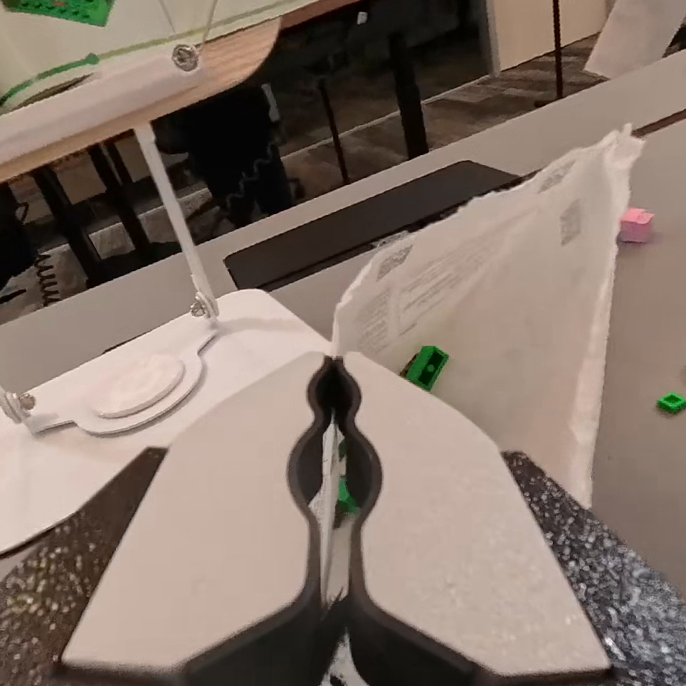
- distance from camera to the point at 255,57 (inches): 12.8
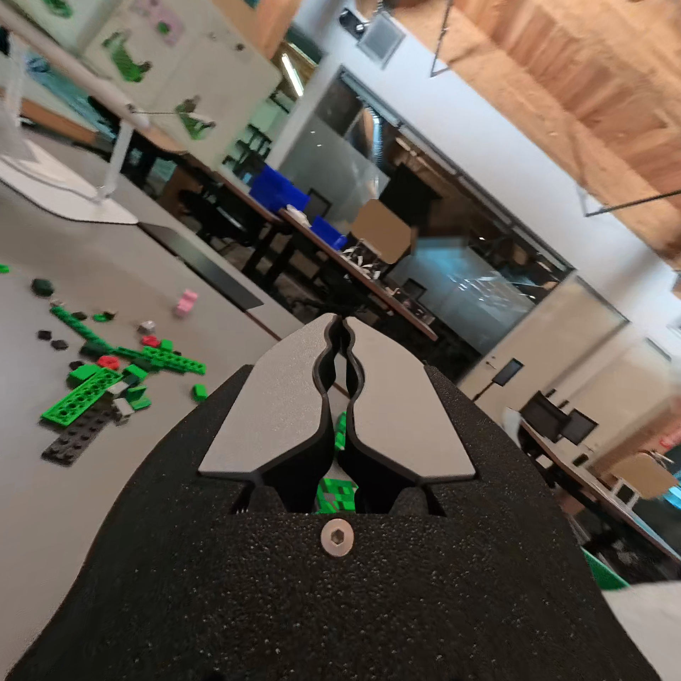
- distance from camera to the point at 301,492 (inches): 2.9
